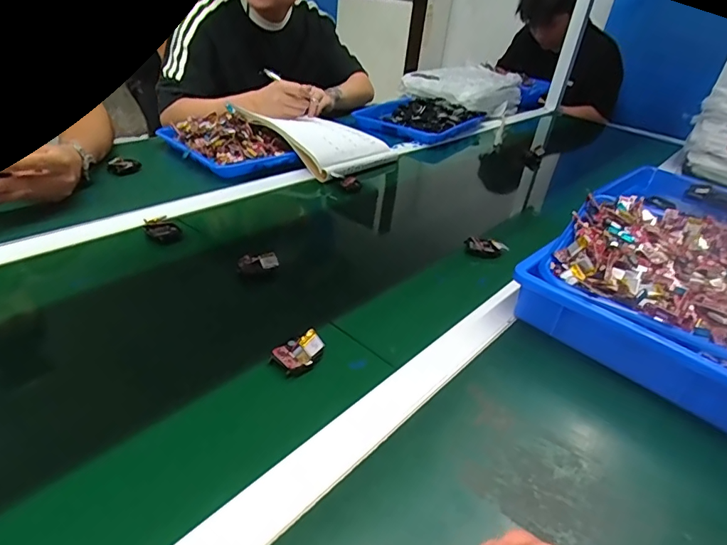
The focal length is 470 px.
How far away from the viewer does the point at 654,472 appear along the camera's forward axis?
38.6 centimetres

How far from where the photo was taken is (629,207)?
0.610 meters

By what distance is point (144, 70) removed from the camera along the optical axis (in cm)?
147.8

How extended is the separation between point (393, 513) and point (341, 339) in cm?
18.2

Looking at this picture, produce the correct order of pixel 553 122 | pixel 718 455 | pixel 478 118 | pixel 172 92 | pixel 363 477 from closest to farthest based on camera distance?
pixel 363 477, pixel 718 455, pixel 172 92, pixel 478 118, pixel 553 122

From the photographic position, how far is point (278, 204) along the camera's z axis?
1.364 meters

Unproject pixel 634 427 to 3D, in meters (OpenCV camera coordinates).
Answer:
(0.247, 0.141, 0.425)

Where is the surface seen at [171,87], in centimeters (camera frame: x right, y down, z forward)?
(-43.3, -41.6, 105.2)

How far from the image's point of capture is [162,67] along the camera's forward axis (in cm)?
106.7

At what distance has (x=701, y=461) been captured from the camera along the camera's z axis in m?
0.399

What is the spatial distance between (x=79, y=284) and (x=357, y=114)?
0.761 meters

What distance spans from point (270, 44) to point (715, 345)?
3.708 feet

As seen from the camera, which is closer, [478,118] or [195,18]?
[195,18]

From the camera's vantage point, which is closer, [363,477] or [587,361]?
[363,477]

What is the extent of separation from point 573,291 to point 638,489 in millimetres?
187

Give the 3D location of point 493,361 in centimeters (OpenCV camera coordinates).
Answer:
(13.2, 9.0, 47.5)

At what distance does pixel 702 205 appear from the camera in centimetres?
87.9

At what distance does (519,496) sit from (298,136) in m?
0.735

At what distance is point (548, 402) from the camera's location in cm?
44.2

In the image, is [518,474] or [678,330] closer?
[518,474]

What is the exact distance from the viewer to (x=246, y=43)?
3.727 feet

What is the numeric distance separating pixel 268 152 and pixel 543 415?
2.148 feet

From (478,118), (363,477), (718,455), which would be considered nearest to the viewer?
(363,477)
